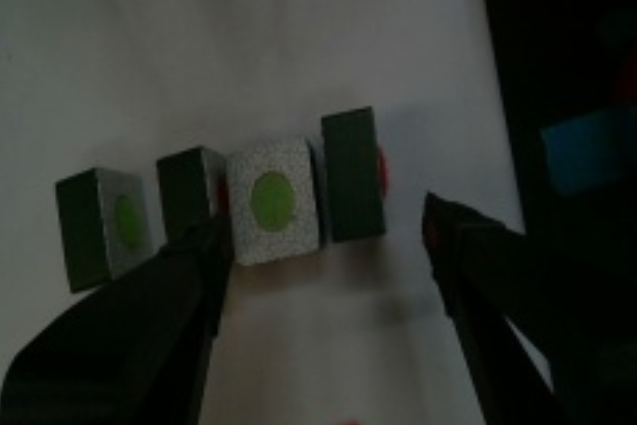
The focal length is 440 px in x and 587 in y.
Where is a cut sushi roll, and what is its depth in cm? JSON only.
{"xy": [241, 208], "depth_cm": 18.5}
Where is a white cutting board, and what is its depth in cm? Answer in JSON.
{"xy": [280, 40], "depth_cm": 21.4}
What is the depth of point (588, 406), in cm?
7.4
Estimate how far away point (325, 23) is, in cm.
21.2
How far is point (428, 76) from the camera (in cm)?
20.3
